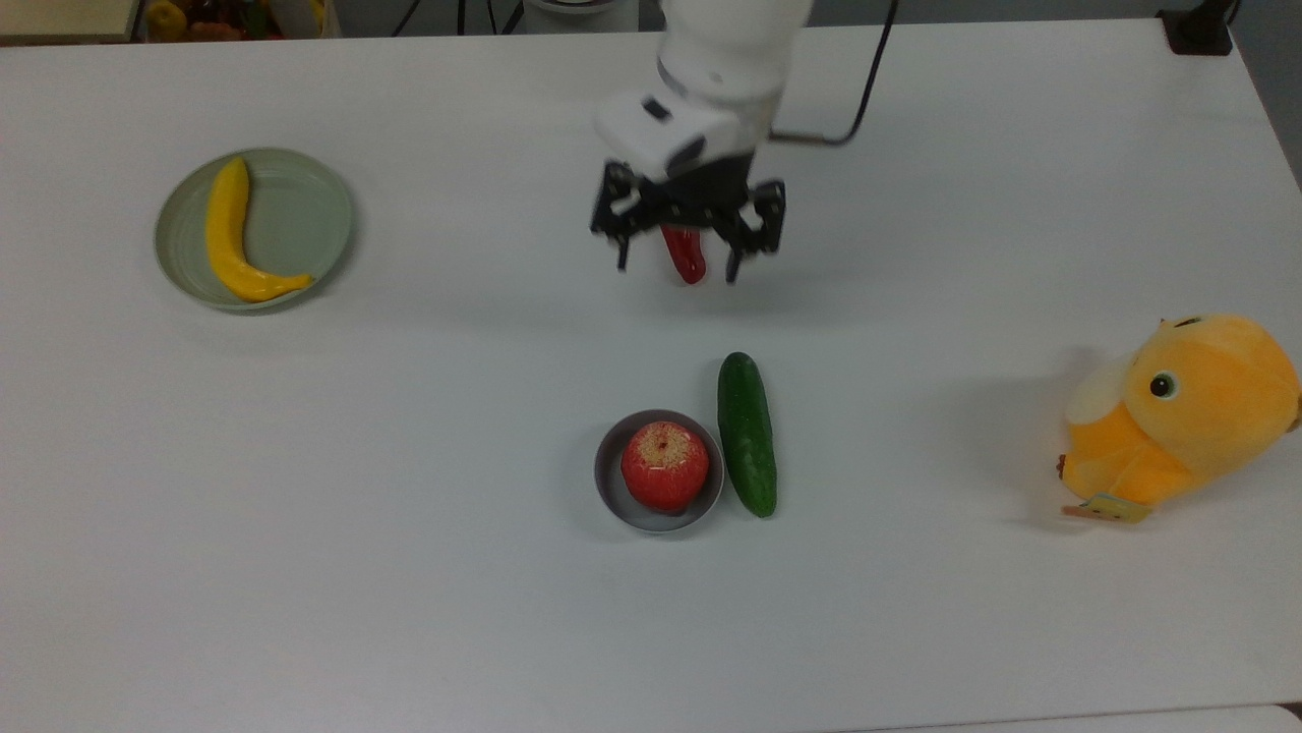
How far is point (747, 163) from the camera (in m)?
0.64
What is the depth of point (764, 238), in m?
0.71
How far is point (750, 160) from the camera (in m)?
0.64
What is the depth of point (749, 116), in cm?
58.3
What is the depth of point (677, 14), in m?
0.55
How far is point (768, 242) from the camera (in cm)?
71.9
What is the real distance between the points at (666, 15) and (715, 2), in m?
0.06
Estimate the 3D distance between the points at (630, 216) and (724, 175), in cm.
11.8
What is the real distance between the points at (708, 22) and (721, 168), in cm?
11.7
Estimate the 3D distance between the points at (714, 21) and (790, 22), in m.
0.05
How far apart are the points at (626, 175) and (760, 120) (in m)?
0.13
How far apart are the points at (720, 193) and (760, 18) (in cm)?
14.9
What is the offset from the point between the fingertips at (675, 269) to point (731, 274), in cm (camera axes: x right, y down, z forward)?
4.6, 0.6, -1.5
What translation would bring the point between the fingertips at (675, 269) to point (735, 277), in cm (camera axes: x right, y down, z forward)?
5.0, 0.7, -0.6
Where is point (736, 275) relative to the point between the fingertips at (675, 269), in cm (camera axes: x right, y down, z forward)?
5.1, 0.6, -0.7
